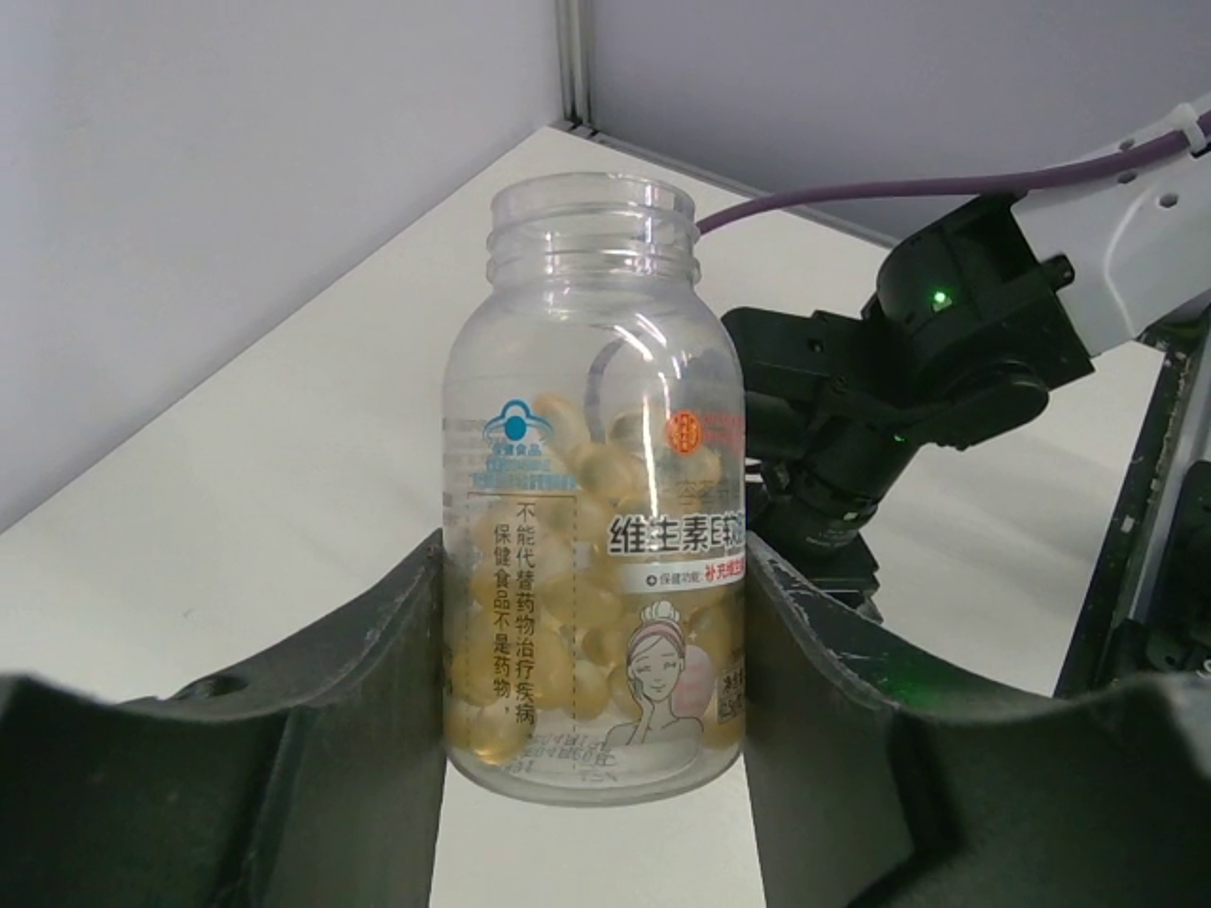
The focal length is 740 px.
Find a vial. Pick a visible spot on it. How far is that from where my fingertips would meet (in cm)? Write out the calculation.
Where the fingertips would meet: pixel (602, 547), depth ~ 14.9 cm
Vial: pixel (595, 392), depth ~ 10.9 cm
Forward = object depth - fingertip depth = 10.9 - 14.9 = -4.0 cm
Right of the fingertips ~ -0.1 cm
Down from the fingertips ~ -2.8 cm
Distance = sqrt(forward**2 + right**2 + down**2) = sqrt((-4.0)**2 + (-0.1)**2 + (-2.8)**2) = 4.9 cm
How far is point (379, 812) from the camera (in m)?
0.094
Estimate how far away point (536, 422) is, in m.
0.108
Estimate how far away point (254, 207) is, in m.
0.625
